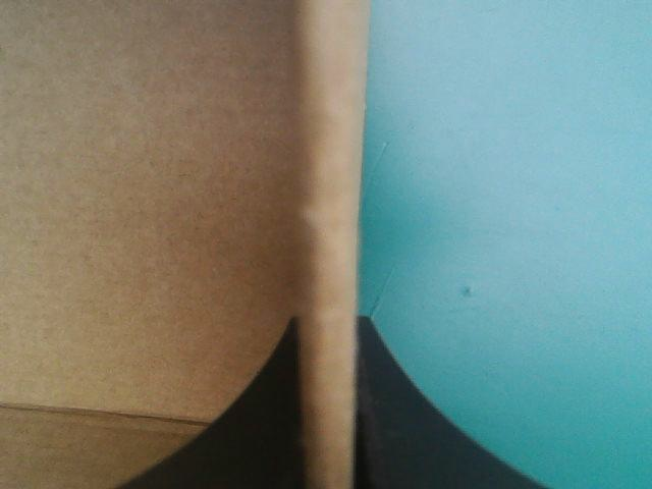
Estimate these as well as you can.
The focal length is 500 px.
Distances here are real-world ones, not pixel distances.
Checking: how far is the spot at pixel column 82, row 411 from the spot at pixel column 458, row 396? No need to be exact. Approximately 15cm
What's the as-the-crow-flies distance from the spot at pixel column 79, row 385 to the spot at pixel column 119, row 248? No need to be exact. Approximately 6cm
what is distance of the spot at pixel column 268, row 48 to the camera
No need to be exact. Approximately 18cm
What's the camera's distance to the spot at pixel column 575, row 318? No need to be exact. Approximately 20cm
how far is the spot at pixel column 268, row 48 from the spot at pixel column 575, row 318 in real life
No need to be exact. Approximately 16cm
